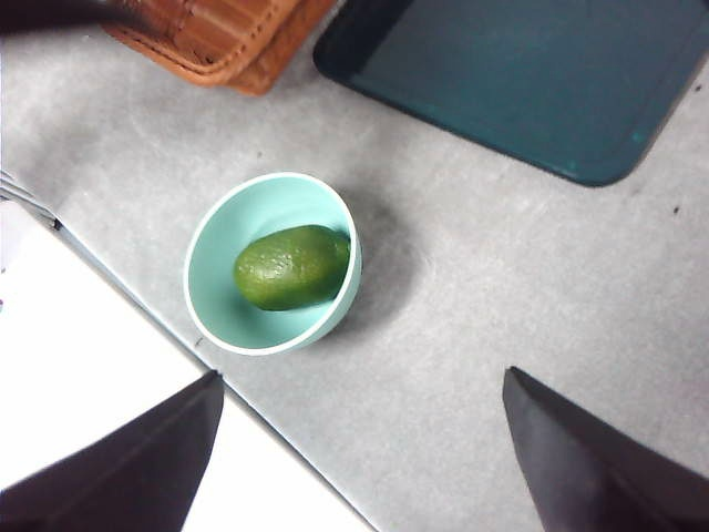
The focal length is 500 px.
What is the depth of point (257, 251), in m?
0.318
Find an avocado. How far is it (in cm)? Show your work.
Position in the image: (294, 266)
Endpoints: (286, 229), (300, 307)
Span in the image = sqrt((300 - 286)^2 + (307 - 229)^2) = 79 px
Actual span ≈ 5.1 cm
Depth = focal length * actual span / span in the image = 500 * 5.1 / 79 = 32.3 cm
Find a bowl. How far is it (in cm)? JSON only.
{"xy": [216, 261], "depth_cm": 34.2}
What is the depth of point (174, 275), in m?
0.403
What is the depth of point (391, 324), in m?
0.329
